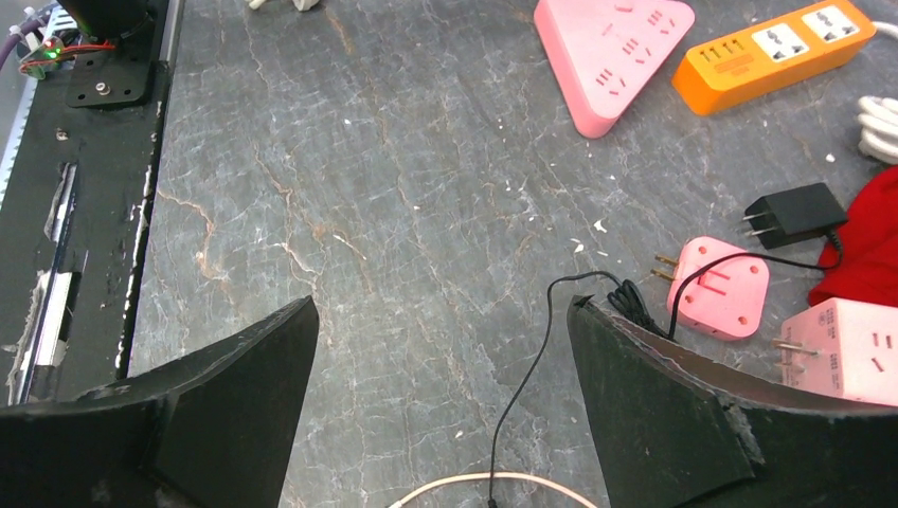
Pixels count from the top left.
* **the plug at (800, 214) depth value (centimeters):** 32
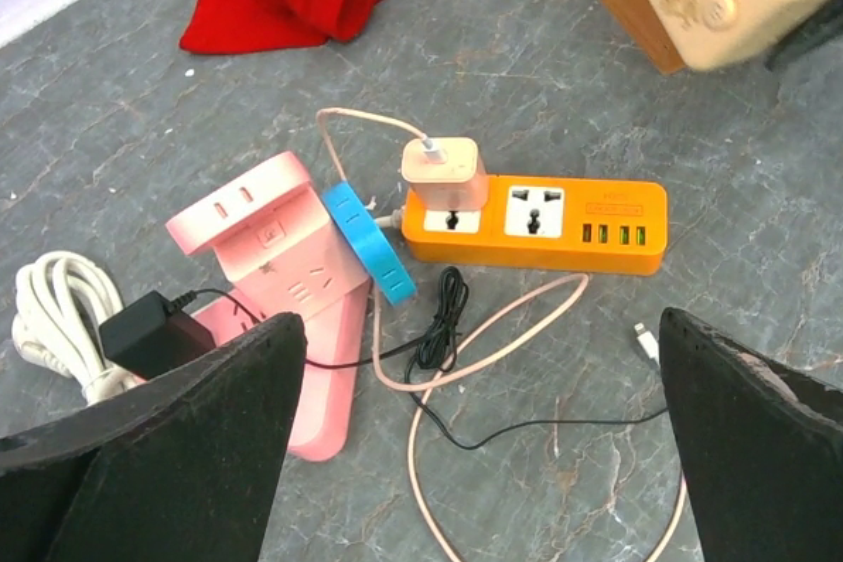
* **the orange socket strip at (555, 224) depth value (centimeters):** 36
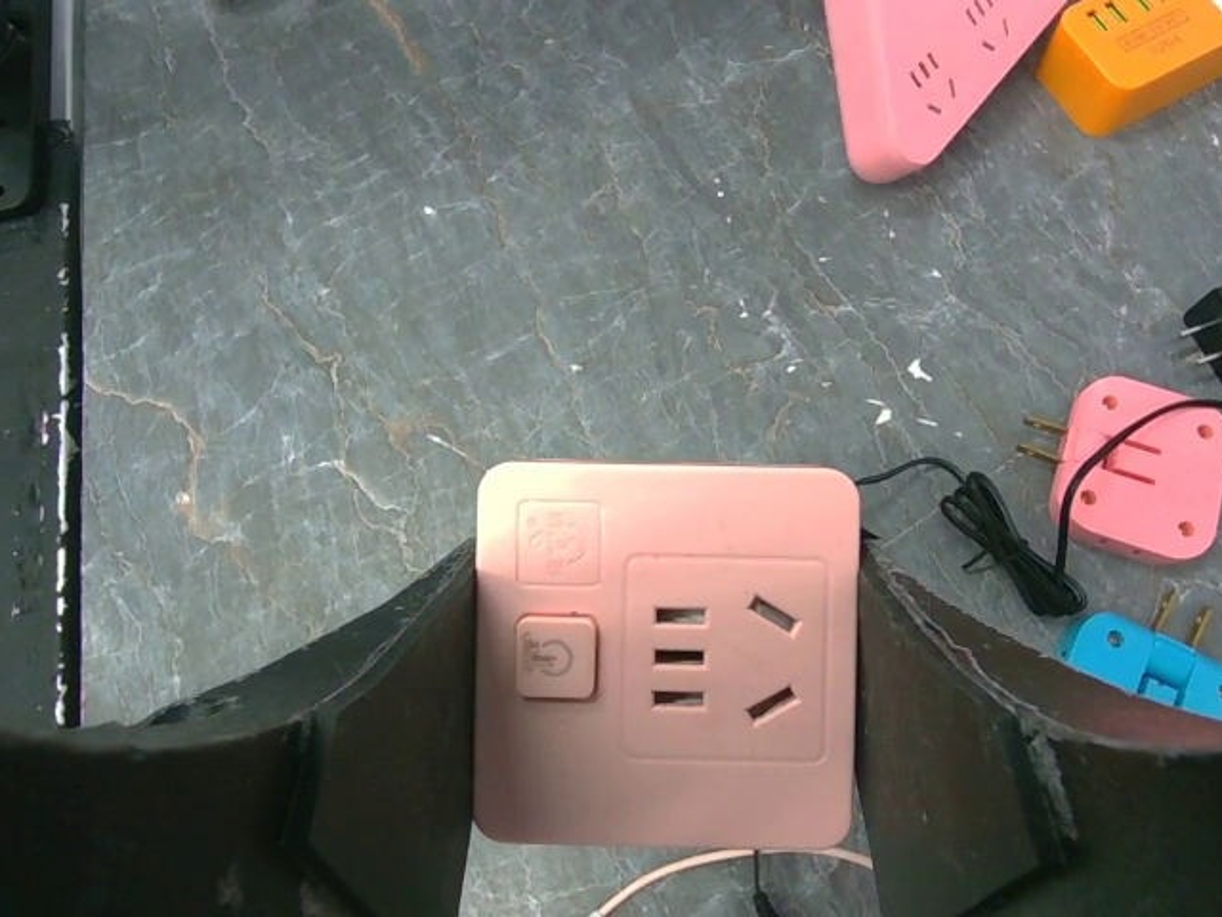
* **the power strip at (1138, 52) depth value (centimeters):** 34
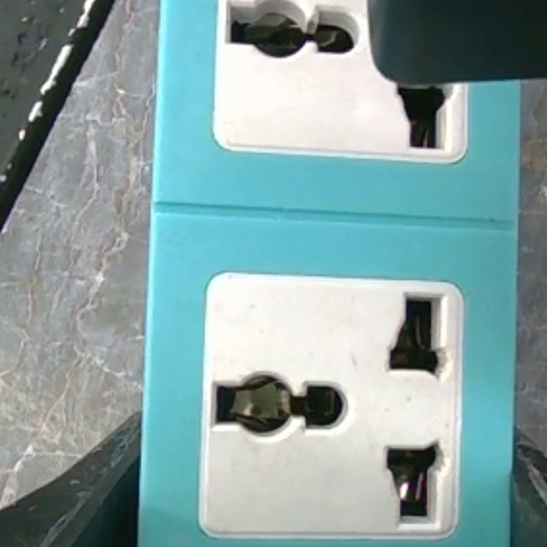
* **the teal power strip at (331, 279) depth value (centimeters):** 11
